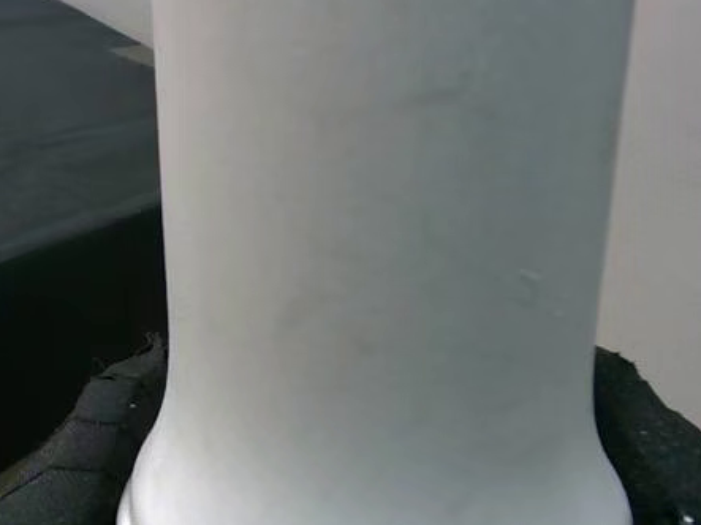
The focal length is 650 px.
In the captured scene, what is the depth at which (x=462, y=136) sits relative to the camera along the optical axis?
5.1 centimetres

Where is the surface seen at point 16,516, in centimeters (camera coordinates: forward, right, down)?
(6.0, -3.3, 2.5)

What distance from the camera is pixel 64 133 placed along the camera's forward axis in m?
0.374

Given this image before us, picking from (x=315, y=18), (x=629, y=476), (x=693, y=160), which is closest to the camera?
(x=315, y=18)

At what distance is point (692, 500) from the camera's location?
6.4 centimetres

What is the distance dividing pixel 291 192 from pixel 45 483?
0.041m

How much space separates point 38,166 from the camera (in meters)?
0.338

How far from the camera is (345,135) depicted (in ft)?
0.163

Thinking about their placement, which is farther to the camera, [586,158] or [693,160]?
[693,160]

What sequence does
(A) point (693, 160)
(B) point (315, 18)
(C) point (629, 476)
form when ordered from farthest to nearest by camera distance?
(A) point (693, 160) → (C) point (629, 476) → (B) point (315, 18)

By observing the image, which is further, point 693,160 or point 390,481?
point 693,160

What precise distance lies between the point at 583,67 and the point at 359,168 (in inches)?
0.78

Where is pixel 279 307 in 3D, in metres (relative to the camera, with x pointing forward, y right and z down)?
(0.053, -0.006, 0.004)

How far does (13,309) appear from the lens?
0.272 metres

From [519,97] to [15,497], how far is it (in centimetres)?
6.0

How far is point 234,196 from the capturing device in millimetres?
52

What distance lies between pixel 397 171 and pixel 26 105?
1.338ft

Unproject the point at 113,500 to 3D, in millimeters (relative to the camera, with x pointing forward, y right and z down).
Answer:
(64, -24, 25)

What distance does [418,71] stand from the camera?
4.9cm

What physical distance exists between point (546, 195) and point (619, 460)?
0.112 feet

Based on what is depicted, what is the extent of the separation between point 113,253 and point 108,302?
0.026 m

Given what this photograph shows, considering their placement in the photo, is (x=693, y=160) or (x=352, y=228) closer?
(x=352, y=228)

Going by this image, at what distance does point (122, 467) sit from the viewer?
0.223 ft
